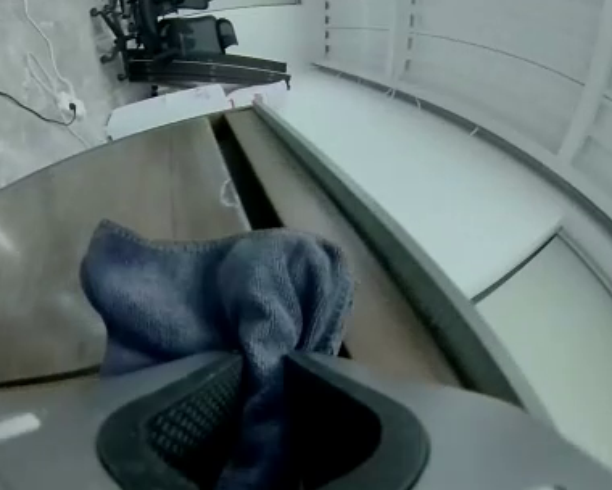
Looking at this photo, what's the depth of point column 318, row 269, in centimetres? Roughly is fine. The camera is 11 centimetres from point column 318, row 269.
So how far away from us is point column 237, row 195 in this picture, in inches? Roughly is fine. Roughly 8 inches from the viewpoint.
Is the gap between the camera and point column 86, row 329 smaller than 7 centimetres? no
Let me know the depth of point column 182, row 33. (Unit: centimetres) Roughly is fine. Close to 147 centimetres.
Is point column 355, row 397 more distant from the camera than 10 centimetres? no
